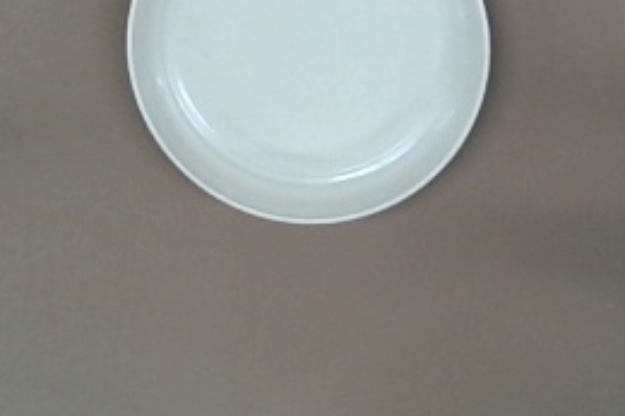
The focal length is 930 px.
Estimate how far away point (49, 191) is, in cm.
57.1
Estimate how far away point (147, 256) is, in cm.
57.9
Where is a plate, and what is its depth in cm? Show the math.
Location: (306, 25)
Edge pixels: (128, 46), (489, 46)
Size in the image = 489 - 128 = 361 px
True size ~ 19.9 cm
Depth = focal length * true size / size in the image = 930 * 19.9 / 361 = 51.3 cm
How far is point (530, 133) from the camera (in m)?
0.540
